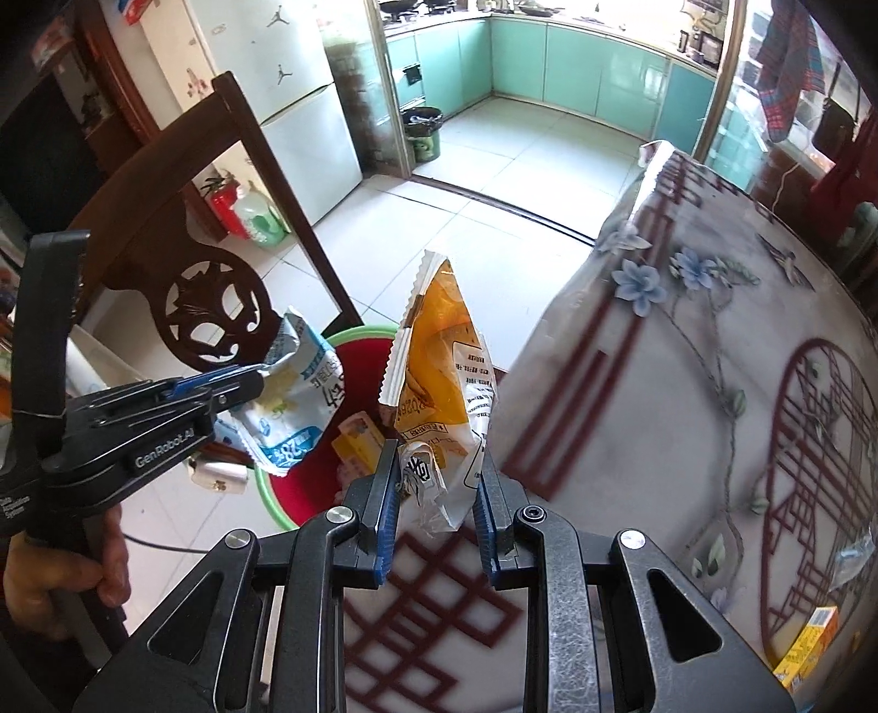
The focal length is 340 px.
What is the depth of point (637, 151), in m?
1.604
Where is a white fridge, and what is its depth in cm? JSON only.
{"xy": [306, 154], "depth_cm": 120.8}
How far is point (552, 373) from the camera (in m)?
0.245
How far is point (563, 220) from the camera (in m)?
1.333
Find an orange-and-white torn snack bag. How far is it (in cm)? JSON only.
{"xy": [440, 387], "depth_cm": 9.8}
